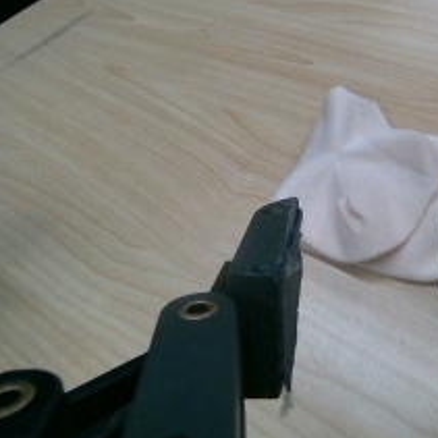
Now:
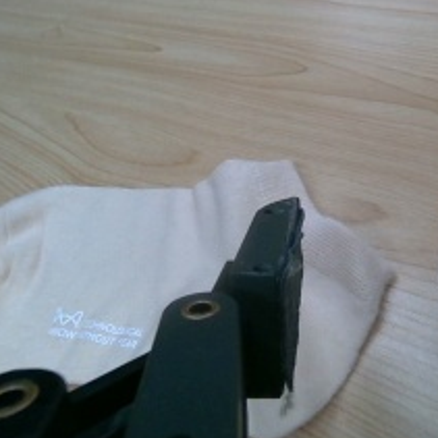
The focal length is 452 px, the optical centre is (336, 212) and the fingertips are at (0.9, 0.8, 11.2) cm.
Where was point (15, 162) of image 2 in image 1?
[179, 144]
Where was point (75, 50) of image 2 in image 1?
[226, 53]
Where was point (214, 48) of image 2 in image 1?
[365, 70]
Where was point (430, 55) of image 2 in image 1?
out of view
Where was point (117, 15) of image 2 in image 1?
[263, 26]
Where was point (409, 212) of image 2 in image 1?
out of view
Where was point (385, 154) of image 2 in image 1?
out of view
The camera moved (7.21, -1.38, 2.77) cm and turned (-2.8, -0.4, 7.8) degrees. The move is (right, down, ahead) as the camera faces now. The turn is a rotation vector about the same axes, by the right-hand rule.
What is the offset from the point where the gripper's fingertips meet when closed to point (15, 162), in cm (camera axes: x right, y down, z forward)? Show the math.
Match in image 1: (179, 144)
Lens distortion: small
Without the rotation = (179, 144) rotated by (2.8, 0.4, -7.8) degrees = (172, 143)
Parallax in x = 172 - 15 = 157 px
Pixels from centre = 172 - 336 = -164 px
Depth = (focal length × move right - pixels from centre × move ahead) / parallax = (452 × 7.21 - (-164) × 2.77) / 157 = (3258.92 - (-454.28)) / 157 = 3713.2 / 157 = 23.7 cm
Right of the camera = (x - centre x) × depth / focal length = (15 - 336) × 23.7 / 452 = -16.8 cm
Down from the camera = (y - centre y) × depth / focal length = (162 - 212) × 23.7 / 452 = -2.6 cm
From the fingertips = (right, down, depth) - fingertips = (-16.8, -2.6, 23.7) - (0.9, 0.8, 11.2) = (-17.7, -3.4, 12.5) cm
If I closed now, would that point be between the fingertips? no
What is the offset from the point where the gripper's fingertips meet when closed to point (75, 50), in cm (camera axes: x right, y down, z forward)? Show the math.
Match in image 1: (226, 53)
Lens distortion: small
Without the rotation = (226, 53) rotated by (2.8, 0.4, -7.8) degrees = (205, 45)
Parallax in x = 205 - 75 = 130 px
Pixels from centre = 205 - 336 = -131 px
Depth = (focal length × move right - pixels from centre × move ahead) / parallax = (452 × 7.21 - (-131) × 2.77) / 130 = (3258.92 - (-362.87)) / 130 = 3621.79 / 130 = 27.9 cm
Right of the camera ≈ -16.3 cm
Down from the camera ≈ -10.1 cm
From the fingertips = (right, down, depth) - fingertips = (-16.3, -10.1, 27.9) - (0.9, 0.8, 11.2) = (-17.2, -10.9, 16.7) cm
If I closed now, would that point be between the fingertips? no
